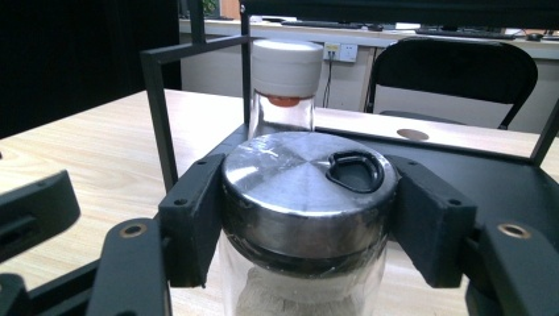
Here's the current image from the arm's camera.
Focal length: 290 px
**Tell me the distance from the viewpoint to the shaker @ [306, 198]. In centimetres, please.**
approx. 7.7 centimetres

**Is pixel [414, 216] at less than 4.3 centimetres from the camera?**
no

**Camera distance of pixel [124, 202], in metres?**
approx. 0.346 metres

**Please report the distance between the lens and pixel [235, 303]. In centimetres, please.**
approx. 9.6 centimetres

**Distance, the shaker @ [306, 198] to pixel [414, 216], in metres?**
approx. 0.032 metres

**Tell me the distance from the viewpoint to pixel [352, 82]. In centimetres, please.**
approx. 161.4 centimetres

